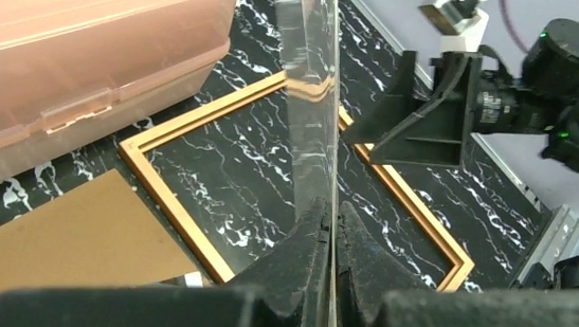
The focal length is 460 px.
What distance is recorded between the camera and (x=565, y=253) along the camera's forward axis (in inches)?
32.63

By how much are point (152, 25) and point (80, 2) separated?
0.067 m

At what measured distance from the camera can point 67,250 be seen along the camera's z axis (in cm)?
51.6

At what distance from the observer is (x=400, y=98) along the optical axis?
1.542 ft

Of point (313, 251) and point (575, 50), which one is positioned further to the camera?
point (575, 50)

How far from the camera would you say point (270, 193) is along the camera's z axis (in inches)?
25.57

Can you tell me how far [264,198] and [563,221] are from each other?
2.080 feet

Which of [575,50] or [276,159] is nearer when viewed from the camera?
[575,50]

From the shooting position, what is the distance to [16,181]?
53.4cm

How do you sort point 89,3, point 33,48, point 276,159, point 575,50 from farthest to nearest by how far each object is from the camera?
point 276,159, point 89,3, point 33,48, point 575,50

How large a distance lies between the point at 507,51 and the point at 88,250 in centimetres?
77.2

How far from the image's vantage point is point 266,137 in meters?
0.694

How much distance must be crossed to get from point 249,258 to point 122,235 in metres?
0.152

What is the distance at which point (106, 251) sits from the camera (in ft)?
1.736

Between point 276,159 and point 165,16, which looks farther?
point 276,159

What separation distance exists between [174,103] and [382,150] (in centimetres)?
35.3

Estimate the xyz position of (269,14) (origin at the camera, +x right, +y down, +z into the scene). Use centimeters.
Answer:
(-3.4, -27.0, 82.7)

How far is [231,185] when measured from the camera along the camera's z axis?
2.075 feet

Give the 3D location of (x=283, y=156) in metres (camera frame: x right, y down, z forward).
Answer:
(-0.007, -0.012, 0.690)

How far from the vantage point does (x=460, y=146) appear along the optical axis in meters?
0.383

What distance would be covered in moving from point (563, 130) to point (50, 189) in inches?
21.51

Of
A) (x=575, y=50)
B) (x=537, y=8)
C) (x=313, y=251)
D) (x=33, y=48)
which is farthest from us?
(x=537, y=8)

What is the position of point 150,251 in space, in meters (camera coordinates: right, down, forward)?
(-0.157, 0.100, 0.547)
